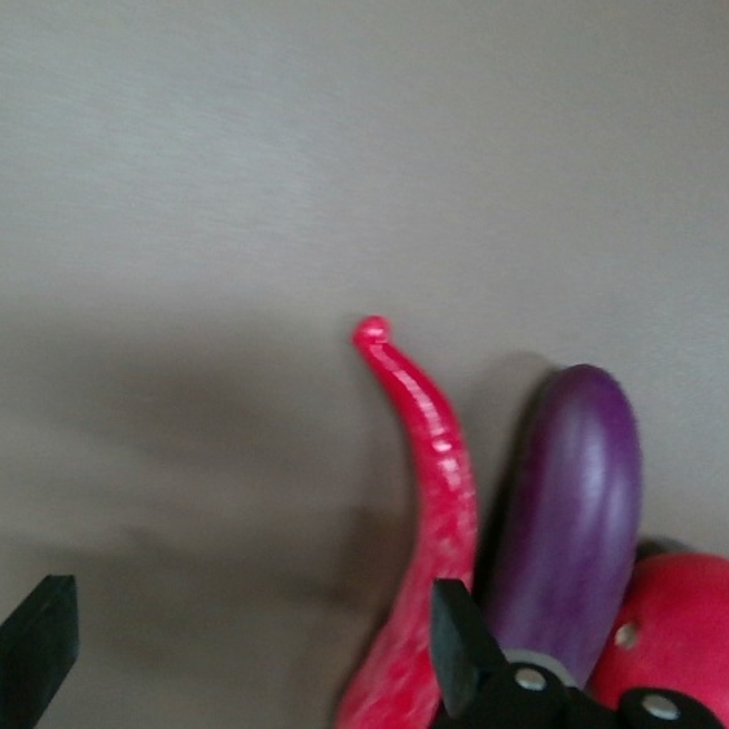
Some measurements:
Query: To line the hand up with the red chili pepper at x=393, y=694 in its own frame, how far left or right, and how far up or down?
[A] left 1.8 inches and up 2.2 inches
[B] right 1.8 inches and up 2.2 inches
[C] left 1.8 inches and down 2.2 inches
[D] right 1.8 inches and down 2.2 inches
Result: D
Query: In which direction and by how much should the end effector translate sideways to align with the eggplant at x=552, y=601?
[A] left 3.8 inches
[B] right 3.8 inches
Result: B
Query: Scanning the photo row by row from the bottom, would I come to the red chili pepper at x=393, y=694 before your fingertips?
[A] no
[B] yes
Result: B
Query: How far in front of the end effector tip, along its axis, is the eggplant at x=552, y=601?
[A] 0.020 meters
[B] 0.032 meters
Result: B
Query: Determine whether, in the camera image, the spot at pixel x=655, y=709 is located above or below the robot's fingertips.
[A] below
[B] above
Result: A
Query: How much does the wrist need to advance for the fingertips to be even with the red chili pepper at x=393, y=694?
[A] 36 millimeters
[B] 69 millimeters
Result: A
